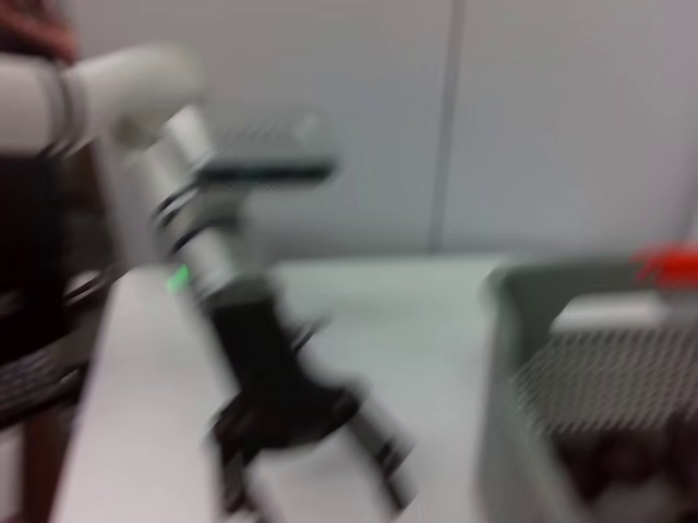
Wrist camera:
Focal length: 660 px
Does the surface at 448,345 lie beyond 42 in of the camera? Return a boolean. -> false
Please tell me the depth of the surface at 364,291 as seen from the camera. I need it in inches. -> ~28.8 in
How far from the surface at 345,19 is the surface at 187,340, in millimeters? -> ~353 mm
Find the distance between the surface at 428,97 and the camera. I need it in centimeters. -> ~70.5 cm
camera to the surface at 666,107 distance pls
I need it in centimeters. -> ~73.0 cm
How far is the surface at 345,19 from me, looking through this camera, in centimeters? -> ~65.7 cm
